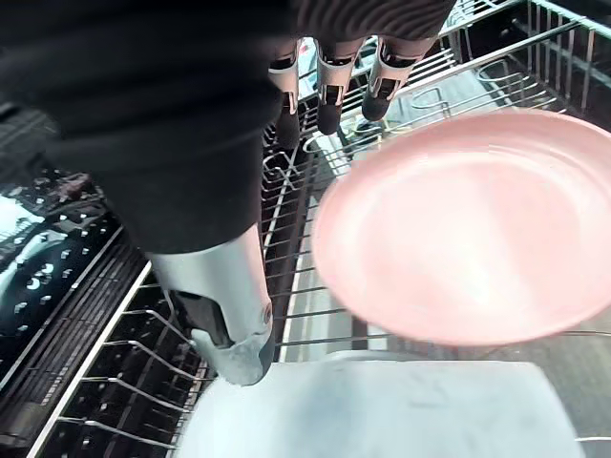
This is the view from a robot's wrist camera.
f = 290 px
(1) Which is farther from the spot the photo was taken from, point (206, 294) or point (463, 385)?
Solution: point (463, 385)
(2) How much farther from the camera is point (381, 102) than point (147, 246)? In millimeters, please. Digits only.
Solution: 115
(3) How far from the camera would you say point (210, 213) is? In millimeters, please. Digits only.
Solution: 63
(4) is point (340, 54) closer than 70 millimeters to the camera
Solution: no
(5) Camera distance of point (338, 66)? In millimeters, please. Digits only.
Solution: 148
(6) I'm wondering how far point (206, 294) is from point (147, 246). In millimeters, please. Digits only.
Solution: 18
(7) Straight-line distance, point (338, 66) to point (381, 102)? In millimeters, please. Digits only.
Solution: 46
